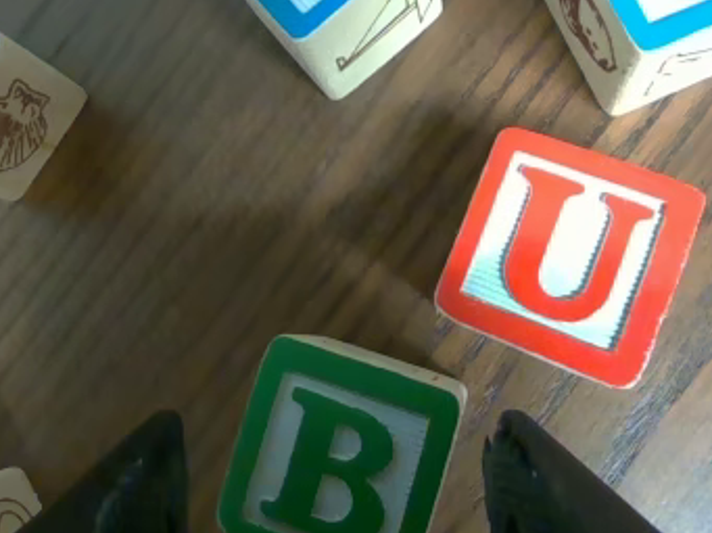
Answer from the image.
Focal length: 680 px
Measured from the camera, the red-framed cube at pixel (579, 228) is 9.6 centimeters away.
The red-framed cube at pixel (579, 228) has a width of 3.0 centimeters.
